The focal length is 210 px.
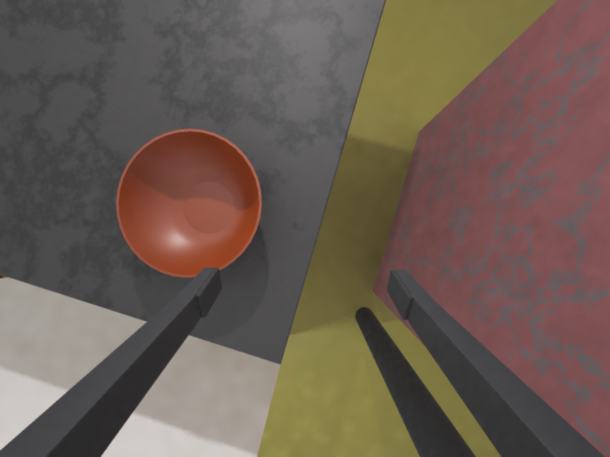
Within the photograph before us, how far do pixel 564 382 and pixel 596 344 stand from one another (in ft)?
0.204

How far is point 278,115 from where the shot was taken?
1.004 ft

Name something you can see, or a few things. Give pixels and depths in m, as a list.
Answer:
- bowl (188, 202): 0.306 m

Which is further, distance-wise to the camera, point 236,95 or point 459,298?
point 459,298

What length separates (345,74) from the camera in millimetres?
302

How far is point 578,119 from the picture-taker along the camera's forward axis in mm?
341

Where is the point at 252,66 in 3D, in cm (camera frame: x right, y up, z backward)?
(-7.7, 23.5, -30.9)

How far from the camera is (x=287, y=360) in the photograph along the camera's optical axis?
1.058m

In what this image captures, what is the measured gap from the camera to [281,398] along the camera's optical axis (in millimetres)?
1057

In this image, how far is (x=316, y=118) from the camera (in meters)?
0.304

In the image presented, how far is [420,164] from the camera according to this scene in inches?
35.69

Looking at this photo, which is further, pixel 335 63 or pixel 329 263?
pixel 329 263

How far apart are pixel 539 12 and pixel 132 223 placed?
1855mm

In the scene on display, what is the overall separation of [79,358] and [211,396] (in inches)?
14.98

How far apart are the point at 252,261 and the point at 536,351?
1.406 feet

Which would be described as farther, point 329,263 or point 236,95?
point 329,263

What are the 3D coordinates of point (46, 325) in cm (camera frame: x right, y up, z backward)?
(-81.4, -30.5, -66.9)

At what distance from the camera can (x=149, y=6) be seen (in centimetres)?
31.6
